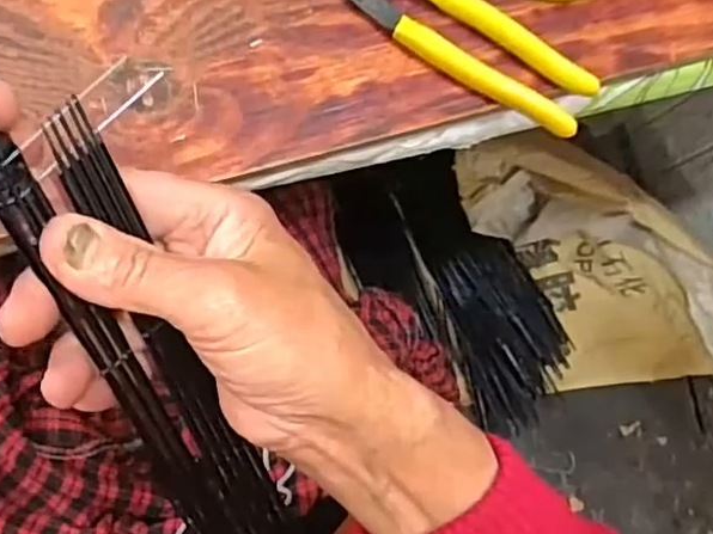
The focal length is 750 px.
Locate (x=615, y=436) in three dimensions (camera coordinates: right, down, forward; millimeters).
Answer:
(391, 267, 1227)

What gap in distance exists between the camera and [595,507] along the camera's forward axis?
46.97 inches

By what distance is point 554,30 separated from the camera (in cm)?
43.2

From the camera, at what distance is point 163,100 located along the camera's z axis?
0.38m

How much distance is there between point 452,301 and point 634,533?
0.46 m

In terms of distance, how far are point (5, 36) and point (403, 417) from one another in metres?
0.29

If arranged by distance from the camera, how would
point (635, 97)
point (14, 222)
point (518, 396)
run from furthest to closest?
point (518, 396) → point (635, 97) → point (14, 222)

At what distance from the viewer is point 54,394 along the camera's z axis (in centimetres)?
22.8

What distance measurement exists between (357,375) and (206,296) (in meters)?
0.06

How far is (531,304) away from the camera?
1172mm

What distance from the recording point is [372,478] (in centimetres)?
26.5

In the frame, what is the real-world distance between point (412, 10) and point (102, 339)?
259 millimetres

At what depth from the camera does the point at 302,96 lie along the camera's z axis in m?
0.40

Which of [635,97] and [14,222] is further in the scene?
[635,97]

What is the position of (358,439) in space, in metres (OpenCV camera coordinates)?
(-0.001, 0.058, 0.251)

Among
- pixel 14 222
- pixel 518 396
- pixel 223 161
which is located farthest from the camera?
pixel 518 396

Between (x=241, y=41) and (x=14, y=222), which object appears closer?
(x=14, y=222)

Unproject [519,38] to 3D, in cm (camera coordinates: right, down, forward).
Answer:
(8.2, -11.8, 41.8)

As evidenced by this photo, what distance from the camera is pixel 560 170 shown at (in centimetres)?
104.6

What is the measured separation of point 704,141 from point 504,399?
0.47 meters

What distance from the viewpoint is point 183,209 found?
252 mm

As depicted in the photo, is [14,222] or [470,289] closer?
[14,222]

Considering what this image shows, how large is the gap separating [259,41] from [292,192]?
0.796ft
